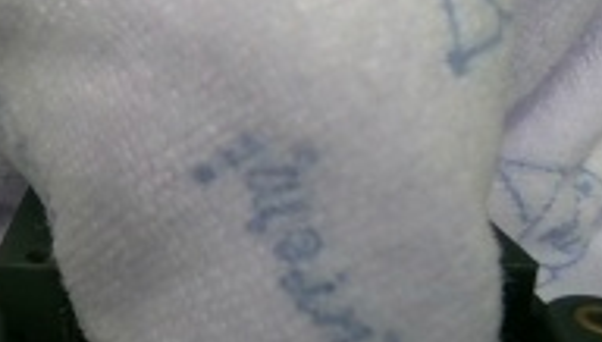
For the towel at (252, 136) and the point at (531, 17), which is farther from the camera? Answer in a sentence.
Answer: Of the two, the towel at (252, 136) and the point at (531, 17), the farther is the point at (531, 17).
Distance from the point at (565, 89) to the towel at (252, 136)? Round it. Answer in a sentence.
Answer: Taking depth into account, the towel at (252, 136) and the point at (565, 89) are 6 centimetres apart.
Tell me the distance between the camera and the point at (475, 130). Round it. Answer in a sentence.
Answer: The depth of the point at (475, 130) is 7 centimetres.
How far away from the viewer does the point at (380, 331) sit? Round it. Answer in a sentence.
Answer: The depth of the point at (380, 331) is 7 centimetres.
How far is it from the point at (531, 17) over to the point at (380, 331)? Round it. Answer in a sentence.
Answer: distance from the point at (531, 17) to the point at (380, 331) is roughly 5 centimetres
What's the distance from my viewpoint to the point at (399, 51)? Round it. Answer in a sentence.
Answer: In camera coordinates, the point at (399, 51) has a depth of 7 centimetres.
